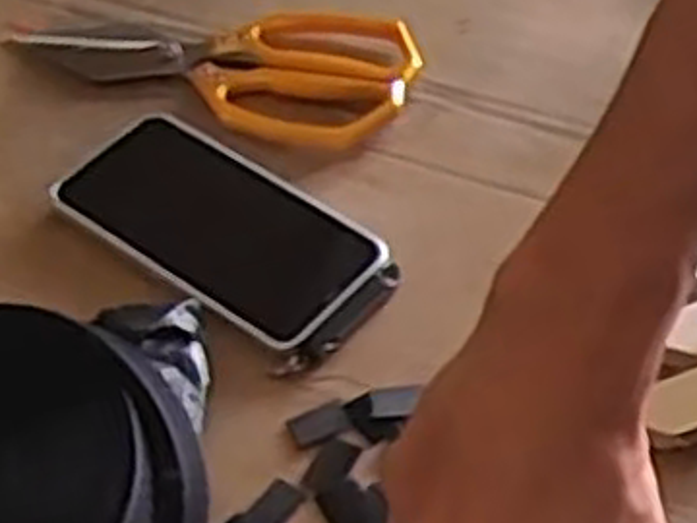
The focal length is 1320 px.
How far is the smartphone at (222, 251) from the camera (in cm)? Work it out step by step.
Edge pixels: (103, 149), (345, 308)
Physical size across the view ≈ 13.8 cm
Size in the image = √((345 − 103)² + (308 − 149)²) = 290 px
Depth = focal length × physical size / size in the image = 1320 × 13.8 / 290 = 62.8 cm
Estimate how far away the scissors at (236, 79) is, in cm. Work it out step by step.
Edge pixels: (8, 45), (416, 45)
Physical size across the view ≈ 22.3 cm
Size in the image = 416 − 8 = 408 px
Depth = focal length × physical size / size in the image = 1320 × 22.3 / 408 = 72.1 cm
